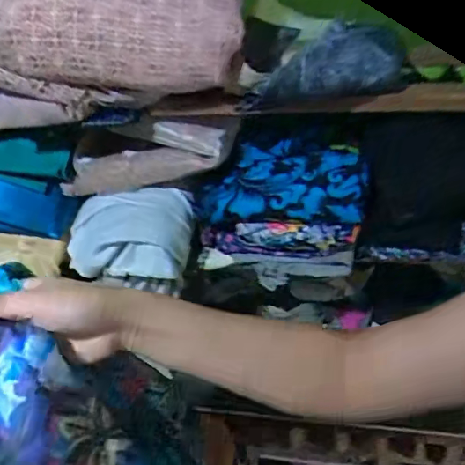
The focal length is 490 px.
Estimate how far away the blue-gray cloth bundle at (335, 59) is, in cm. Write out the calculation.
Edges: (247, 95), (402, 77)
Actual size: about 17.1 cm
Size in the image = sqrt((402 - 247)^2 + (95 - 77)^2) = 156 px
Distance from the camera = focal length * actual size / size in the image = 490 * 17.1 / 156 = 53.7 cm
